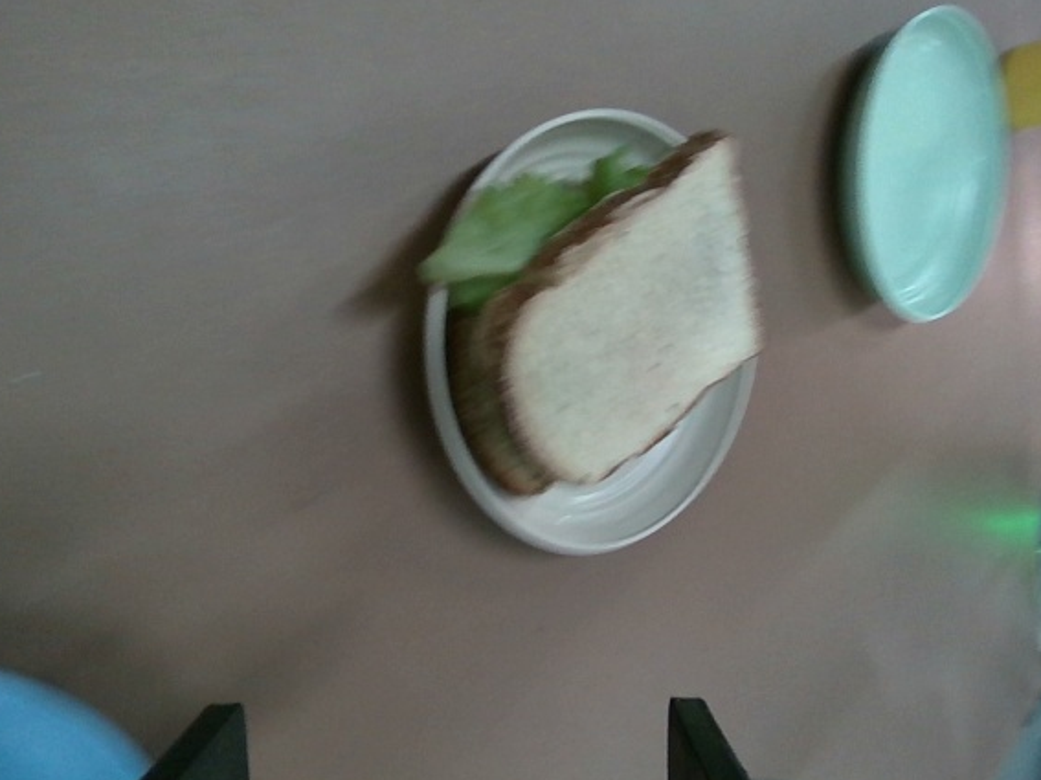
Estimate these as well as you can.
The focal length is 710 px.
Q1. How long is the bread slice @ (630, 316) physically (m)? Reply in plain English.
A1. The overall length of the bread slice @ (630, 316) works out to 0.152 metres.

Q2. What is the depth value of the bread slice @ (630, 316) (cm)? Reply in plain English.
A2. From the lens, the bread slice @ (630, 316) is about 29.4 centimetres away.

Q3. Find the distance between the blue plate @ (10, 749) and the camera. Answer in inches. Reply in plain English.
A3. Seen from the camera, the blue plate @ (10, 749) lies at a depth of 8.6 inches.

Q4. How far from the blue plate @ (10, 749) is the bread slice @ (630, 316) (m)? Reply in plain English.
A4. Straight-line distance, the bread slice @ (630, 316) to the blue plate @ (10, 749): 0.264 metres.

